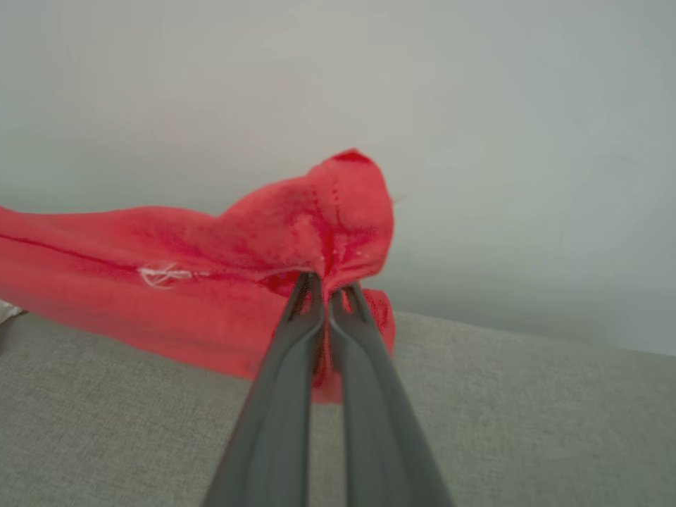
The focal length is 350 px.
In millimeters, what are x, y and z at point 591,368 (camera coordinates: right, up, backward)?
(180, -82, -250)

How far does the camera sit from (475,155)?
31.9 centimetres

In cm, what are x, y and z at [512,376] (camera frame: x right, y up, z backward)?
(11.8, -8.3, -23.7)

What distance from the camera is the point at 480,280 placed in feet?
1.425

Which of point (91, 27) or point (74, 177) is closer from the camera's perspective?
point (91, 27)

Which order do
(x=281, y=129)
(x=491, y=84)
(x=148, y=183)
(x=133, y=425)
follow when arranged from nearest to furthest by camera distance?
(x=133, y=425) → (x=491, y=84) → (x=281, y=129) → (x=148, y=183)

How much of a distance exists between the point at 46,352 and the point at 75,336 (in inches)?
0.75

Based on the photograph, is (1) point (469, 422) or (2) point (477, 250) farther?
(2) point (477, 250)

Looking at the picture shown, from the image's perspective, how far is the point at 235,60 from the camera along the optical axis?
0.284m

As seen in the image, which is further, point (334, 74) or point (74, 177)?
point (74, 177)

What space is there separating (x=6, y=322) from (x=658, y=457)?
0.438m

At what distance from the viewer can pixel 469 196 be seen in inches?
13.87

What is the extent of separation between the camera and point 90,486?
16.7 centimetres

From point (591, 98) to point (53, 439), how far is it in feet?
1.412

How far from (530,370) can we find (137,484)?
0.250m

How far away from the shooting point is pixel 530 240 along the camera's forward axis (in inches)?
15.06

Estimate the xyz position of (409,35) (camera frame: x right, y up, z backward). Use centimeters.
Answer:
(5.3, 16.2, -25.5)

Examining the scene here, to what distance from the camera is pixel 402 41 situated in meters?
0.259

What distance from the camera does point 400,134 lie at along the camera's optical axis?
31.4 cm

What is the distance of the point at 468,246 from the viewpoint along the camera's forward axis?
1.315 feet

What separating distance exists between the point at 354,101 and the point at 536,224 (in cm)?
22.7

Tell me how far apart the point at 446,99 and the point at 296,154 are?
145 mm

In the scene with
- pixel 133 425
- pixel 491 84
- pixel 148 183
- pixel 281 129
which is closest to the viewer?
pixel 133 425
